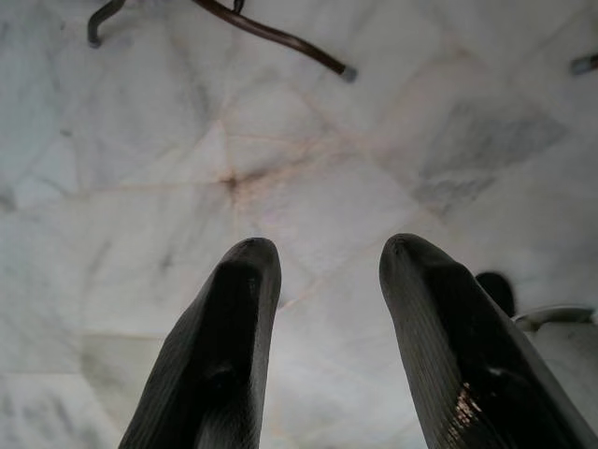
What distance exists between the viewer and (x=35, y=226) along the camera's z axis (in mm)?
924

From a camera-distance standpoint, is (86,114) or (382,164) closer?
(382,164)

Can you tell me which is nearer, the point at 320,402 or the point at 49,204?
the point at 320,402

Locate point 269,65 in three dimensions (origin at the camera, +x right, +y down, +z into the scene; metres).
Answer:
(-0.071, -0.339, 0.804)

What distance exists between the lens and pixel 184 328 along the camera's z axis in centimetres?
6.5

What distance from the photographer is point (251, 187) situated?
2.541 feet

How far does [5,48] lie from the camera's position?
3.300 ft

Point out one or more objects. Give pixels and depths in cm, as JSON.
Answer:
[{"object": "pale grey-white marble floor", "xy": [299, 140], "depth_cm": 75.6}]

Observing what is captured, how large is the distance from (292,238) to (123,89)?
1.838 ft

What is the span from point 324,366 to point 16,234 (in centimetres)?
82.9

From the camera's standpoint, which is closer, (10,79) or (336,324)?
(336,324)

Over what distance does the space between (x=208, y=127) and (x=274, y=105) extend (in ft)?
0.511

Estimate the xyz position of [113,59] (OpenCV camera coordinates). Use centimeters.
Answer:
(-45.9, -40.0, 91.0)

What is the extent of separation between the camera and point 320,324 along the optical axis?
0.703 metres

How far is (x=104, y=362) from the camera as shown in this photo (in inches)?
33.25

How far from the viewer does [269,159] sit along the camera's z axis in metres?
0.770

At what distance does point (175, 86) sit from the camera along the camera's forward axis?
2.825 feet

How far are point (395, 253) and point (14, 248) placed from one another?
112.5cm
